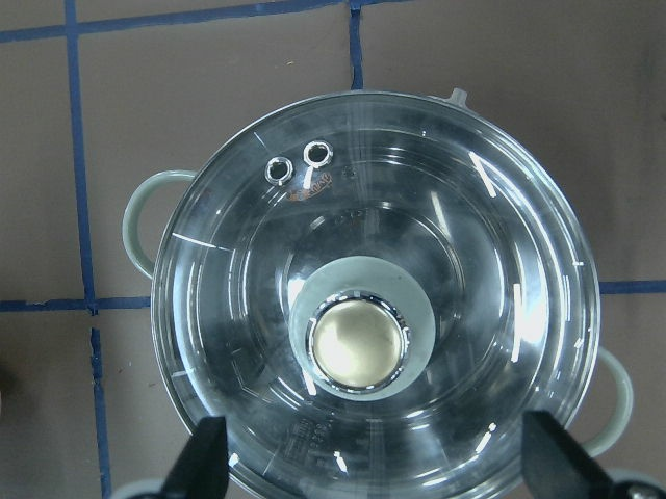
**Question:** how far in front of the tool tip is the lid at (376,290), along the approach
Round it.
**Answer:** about 6 cm

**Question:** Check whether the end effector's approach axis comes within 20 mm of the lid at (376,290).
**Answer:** no

